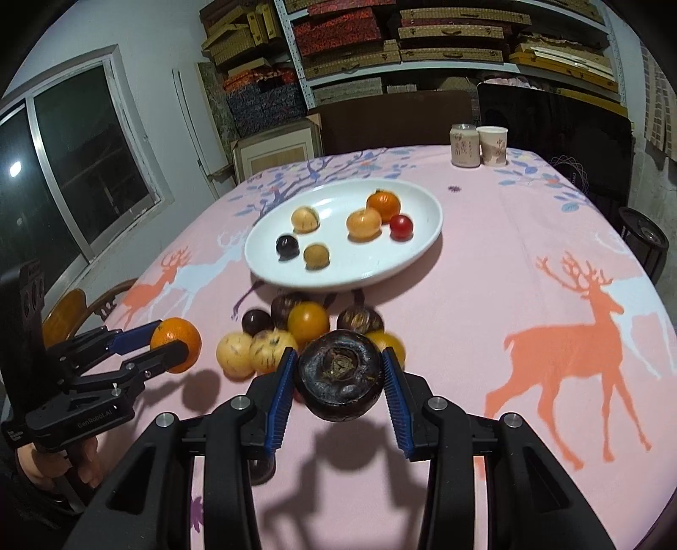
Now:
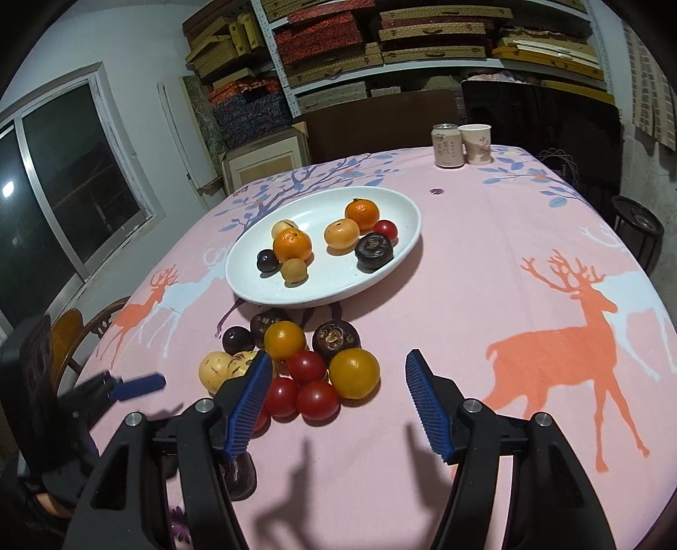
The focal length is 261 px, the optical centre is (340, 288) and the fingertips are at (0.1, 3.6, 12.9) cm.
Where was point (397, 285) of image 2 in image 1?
[419, 275]
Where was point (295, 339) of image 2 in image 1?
[320, 321]
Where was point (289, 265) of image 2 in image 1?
[310, 249]
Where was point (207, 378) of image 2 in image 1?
[226, 357]
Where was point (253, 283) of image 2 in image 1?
[273, 266]
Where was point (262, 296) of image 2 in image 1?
[284, 279]
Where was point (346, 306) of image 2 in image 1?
[368, 293]
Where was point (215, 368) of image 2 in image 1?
[235, 348]
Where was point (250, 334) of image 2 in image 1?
[270, 317]
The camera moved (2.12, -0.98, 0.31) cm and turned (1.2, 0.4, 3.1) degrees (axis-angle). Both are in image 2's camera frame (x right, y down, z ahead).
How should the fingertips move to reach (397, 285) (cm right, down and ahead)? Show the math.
Same point in image 1: (419, 275)
Lens distortion: too large to triangulate
Depth by eye ~ 26.4 cm
Right of the camera = (x - centre x) * depth / focal length = (397 - 340) * 26.4 / 261 = 5.8 cm
Down from the camera = (y - centre y) * depth / focal length = (285 - 288) * 26.4 / 261 = -0.3 cm
Offset = (right, down, depth) - fingertips = (5.8, -0.3, 26.4) - (0.1, 3.6, 12.9) = (5.7, -3.9, 13.5) cm
Between the fingers? no
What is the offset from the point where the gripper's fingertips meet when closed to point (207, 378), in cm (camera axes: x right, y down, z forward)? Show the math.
Same point in image 1: (226, 357)
Lens distortion: too large to triangulate
Depth by eye ~ 20.1 cm
Right of the camera ~ -11.8 cm
Down from the camera ~ 8.0 cm
Offset = (right, down, depth) - fingertips = (-11.8, 8.0, 20.1) - (0.1, 3.6, 12.9) = (-11.9, 4.4, 7.2) cm
Between the fingers? no
